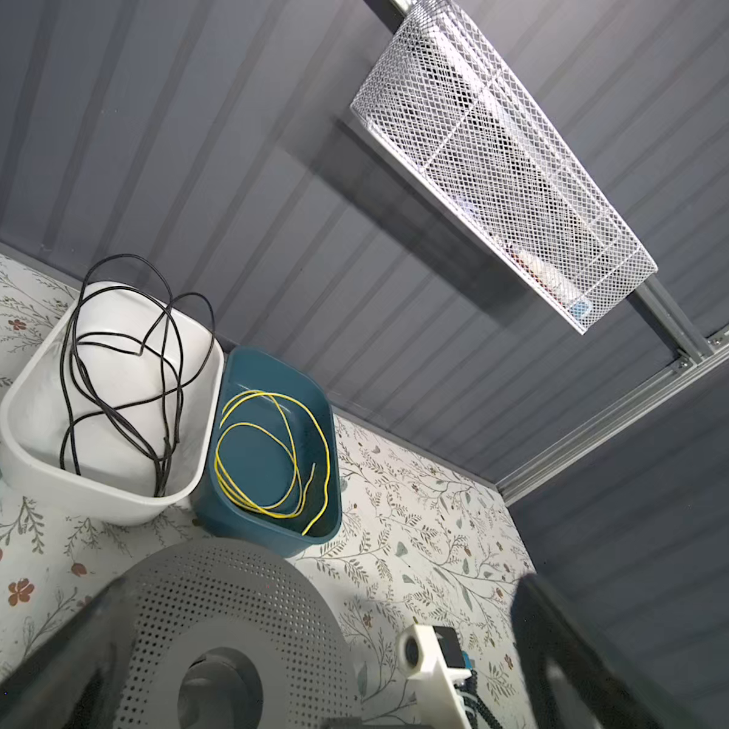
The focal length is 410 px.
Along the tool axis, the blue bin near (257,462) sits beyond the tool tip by 350 millimeters.
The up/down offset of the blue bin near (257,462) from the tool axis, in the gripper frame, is 246 millimeters down.
